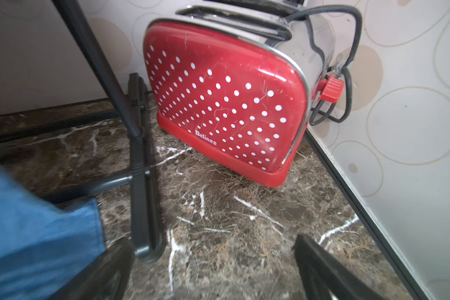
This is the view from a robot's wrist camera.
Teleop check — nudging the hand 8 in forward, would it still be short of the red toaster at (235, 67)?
No
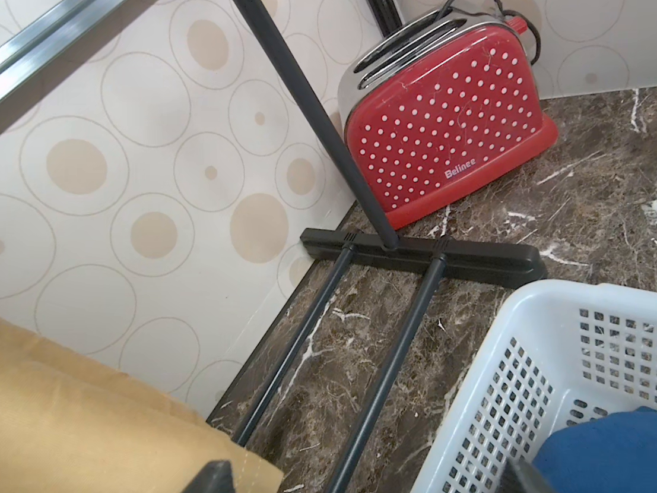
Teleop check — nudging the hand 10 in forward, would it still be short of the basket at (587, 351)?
No
